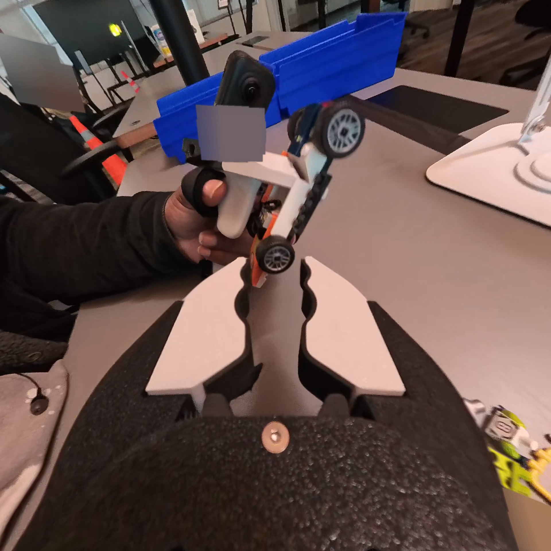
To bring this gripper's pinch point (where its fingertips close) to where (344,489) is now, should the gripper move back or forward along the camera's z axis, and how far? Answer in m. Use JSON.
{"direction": "back", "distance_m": 0.102}

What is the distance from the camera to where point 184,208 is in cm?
20.6

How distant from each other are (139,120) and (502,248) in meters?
0.916

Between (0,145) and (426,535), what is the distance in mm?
1203

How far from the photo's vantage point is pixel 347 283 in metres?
0.104

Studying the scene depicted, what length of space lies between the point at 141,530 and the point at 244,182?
0.146m

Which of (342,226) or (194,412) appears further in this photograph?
(342,226)

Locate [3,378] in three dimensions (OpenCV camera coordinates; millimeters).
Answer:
(-261, 99, 222)

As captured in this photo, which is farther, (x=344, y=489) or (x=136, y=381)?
(x=136, y=381)

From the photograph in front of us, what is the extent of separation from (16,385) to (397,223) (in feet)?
1.418

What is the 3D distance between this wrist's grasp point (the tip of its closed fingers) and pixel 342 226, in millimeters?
176

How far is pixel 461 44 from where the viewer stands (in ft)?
5.693

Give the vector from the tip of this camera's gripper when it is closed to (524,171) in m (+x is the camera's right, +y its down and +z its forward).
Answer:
(0.276, -0.107, 0.112)

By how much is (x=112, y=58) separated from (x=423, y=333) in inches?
243.65

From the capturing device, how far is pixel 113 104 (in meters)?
4.537

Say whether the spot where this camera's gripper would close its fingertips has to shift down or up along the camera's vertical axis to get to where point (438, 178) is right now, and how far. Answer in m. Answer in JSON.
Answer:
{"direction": "up", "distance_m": 0.113}

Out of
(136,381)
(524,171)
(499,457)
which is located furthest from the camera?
(524,171)

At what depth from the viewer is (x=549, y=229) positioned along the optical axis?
216 millimetres

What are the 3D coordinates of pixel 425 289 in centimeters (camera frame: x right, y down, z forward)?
(13.8, 1.3, 21.3)

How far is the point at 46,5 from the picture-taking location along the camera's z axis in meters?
3.427

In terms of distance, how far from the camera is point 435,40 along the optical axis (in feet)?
9.392

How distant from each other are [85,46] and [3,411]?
591.1 cm

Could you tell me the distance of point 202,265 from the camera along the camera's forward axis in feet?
1.018

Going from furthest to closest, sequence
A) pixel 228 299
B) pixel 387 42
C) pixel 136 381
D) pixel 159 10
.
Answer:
pixel 159 10, pixel 387 42, pixel 228 299, pixel 136 381

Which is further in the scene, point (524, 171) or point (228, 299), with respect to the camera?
point (524, 171)

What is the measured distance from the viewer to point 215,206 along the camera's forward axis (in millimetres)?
166

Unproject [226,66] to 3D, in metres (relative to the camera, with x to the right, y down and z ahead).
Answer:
(-0.043, -0.181, 0.201)
